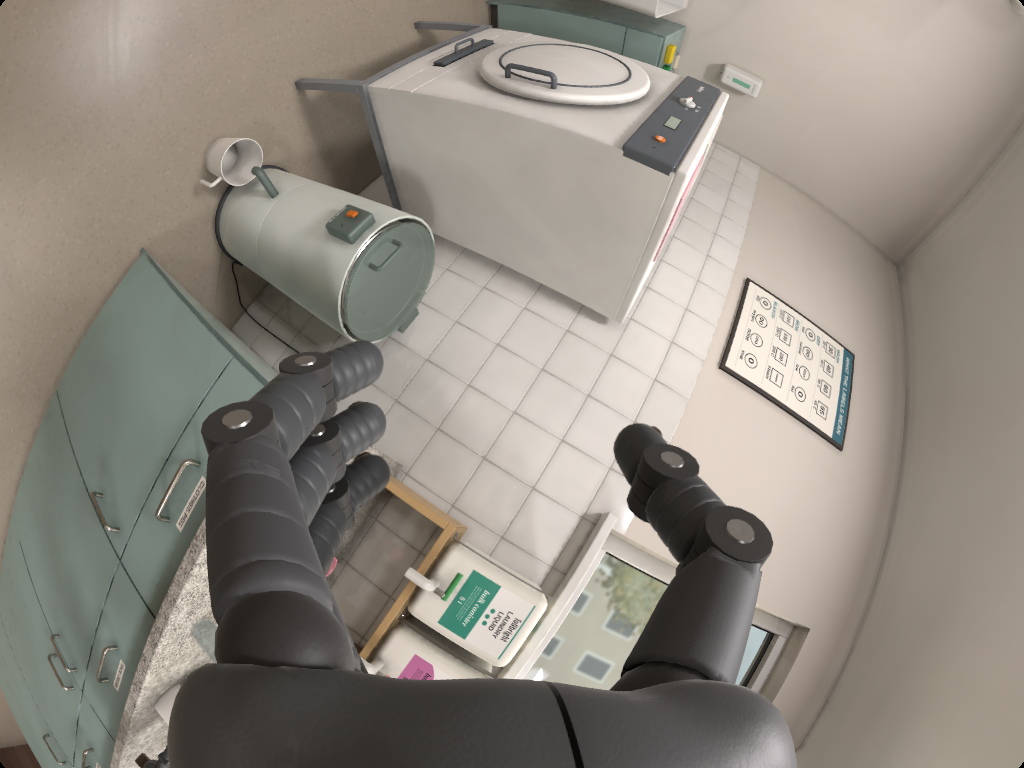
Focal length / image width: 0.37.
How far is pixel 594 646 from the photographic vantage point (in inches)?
88.12

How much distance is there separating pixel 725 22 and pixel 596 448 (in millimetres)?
2004

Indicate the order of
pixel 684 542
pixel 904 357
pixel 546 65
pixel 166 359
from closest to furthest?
pixel 684 542 → pixel 166 359 → pixel 546 65 → pixel 904 357

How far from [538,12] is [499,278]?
4.339 ft

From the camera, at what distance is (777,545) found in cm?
89.3

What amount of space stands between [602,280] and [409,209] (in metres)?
0.710

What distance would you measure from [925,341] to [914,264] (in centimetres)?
57.6

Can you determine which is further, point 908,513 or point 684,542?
point 908,513

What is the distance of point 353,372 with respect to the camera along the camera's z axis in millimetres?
107

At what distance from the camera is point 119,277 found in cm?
65.5

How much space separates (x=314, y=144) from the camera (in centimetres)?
106.6

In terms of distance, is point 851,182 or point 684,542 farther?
point 851,182

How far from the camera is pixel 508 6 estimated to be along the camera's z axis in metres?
1.156

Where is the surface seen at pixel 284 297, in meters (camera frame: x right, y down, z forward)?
(-0.838, -0.319, 1.218)

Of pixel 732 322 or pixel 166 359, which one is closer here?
pixel 166 359

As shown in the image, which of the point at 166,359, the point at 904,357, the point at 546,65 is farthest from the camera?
the point at 904,357

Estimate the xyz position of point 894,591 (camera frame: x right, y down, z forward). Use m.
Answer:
(1.293, 0.701, 0.686)

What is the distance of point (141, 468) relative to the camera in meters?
0.449

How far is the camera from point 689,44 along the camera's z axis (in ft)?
3.988

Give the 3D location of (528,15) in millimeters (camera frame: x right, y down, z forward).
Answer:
(75, -1673, 1168)

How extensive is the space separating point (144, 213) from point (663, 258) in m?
1.703

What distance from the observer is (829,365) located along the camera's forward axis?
110.0 cm

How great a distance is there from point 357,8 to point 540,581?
1.893m
